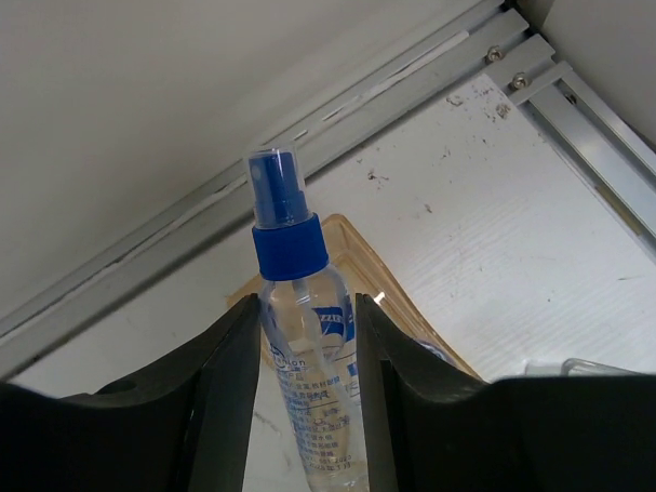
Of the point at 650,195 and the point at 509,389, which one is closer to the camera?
the point at 509,389

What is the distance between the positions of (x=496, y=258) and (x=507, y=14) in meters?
0.202

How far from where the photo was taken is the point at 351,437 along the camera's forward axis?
5.96 inches

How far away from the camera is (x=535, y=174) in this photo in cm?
28.8

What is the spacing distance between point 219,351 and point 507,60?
329mm

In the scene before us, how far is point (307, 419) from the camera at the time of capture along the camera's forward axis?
14.6 cm

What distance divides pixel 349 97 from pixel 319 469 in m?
0.267

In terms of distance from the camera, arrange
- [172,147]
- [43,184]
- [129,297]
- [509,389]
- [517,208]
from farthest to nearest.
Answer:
[129,297] → [517,208] → [172,147] → [43,184] → [509,389]

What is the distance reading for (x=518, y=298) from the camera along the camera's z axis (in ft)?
0.888

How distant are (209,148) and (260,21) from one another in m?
0.101

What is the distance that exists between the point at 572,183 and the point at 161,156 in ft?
0.878

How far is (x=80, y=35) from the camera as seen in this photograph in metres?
0.166

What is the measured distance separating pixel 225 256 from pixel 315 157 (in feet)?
0.325

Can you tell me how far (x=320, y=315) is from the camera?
0.451 ft

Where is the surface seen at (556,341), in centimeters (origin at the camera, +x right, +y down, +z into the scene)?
(14.0, 5.9, 26.2)

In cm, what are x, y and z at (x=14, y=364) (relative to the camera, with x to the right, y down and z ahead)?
(-22.9, 8.7, 30.5)

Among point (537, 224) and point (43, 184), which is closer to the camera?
point (43, 184)

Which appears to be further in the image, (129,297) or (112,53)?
(129,297)

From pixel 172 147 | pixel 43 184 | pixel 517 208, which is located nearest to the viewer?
pixel 43 184

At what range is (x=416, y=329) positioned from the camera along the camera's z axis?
27.0cm

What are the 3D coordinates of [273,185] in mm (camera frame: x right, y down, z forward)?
(-17, -19, 134)

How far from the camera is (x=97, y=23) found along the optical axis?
16.6cm

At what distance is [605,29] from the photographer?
11.63 inches
